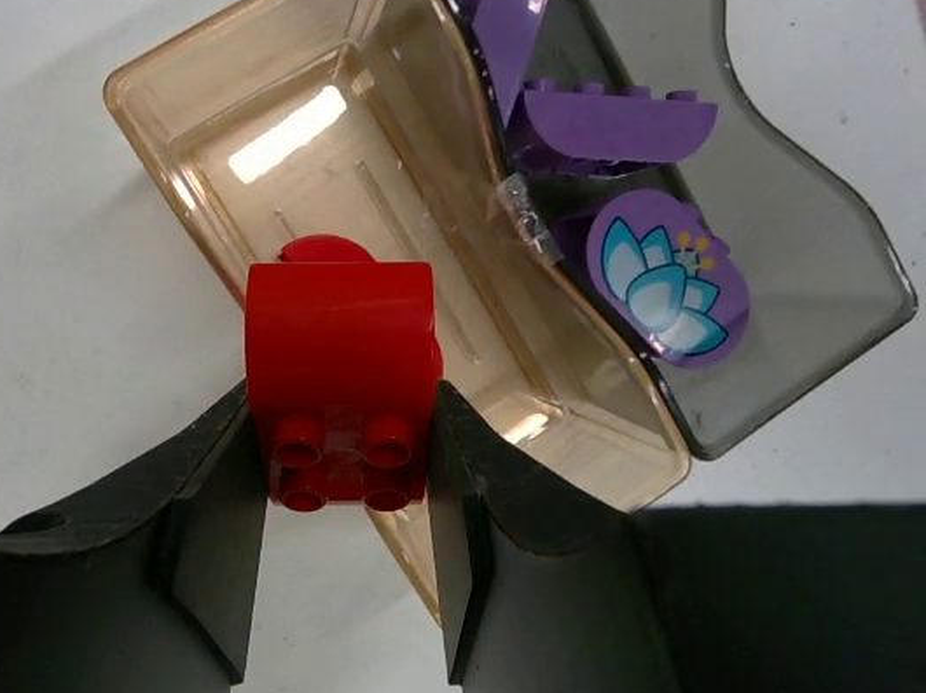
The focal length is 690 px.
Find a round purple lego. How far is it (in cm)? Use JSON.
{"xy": [659, 278], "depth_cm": 20.8}
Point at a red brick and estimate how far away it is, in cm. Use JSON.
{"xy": [343, 336], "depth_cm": 11.4}
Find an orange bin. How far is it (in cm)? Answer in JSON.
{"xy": [332, 117], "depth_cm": 22.2}
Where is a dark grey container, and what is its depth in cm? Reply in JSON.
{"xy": [813, 222], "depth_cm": 20.0}
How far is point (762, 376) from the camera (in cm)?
19.9
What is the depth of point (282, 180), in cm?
22.1
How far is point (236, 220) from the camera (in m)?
0.220
